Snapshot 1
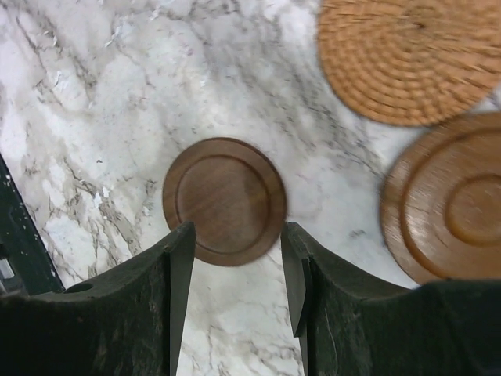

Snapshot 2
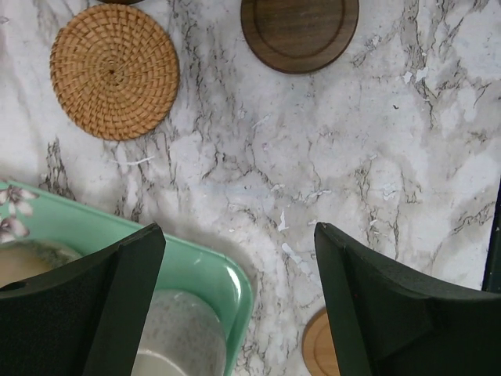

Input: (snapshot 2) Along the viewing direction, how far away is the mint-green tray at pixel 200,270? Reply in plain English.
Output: The mint-green tray at pixel 200,270 sits about 0.271 m away.
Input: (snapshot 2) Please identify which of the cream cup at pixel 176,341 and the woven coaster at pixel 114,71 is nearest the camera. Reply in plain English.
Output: The cream cup, it seems.
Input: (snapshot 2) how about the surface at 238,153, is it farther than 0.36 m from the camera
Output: no
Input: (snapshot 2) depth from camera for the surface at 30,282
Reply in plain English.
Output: Roughly 0.079 m.
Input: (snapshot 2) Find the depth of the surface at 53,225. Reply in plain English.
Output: Estimated at 0.273 m.
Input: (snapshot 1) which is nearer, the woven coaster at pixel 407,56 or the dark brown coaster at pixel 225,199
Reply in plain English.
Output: The woven coaster is closer to the camera.
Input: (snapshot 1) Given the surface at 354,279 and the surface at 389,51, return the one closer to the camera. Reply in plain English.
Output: The surface at 354,279, it seems.
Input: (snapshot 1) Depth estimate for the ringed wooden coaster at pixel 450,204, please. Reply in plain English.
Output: The depth is 0.174 m.
